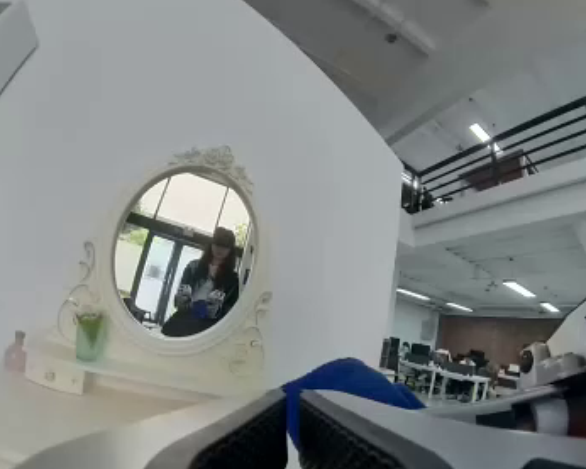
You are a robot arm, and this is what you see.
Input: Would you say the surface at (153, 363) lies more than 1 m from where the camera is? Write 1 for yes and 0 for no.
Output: 0
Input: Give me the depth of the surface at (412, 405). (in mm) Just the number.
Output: 128
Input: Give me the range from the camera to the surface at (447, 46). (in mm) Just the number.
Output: 3388
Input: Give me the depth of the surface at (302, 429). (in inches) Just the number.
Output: 3.6
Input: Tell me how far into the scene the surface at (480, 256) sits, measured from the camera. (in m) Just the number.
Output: 3.386
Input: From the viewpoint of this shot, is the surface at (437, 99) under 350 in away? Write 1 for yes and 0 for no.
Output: 1
